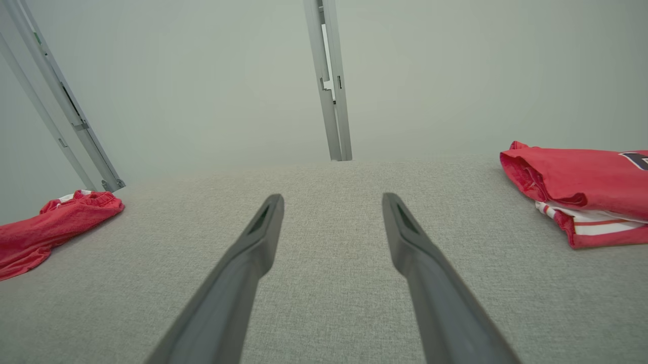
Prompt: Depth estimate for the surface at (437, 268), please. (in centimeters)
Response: I'd say 7 cm.

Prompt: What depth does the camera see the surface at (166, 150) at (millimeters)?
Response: 995 mm from the camera.

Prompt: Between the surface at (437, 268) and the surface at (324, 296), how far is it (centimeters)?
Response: About 18 cm, straight-line.

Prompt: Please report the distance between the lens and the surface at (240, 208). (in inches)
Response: About 15 in.

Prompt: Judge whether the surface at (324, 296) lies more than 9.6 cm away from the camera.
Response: yes

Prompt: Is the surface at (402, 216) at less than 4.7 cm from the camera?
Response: no

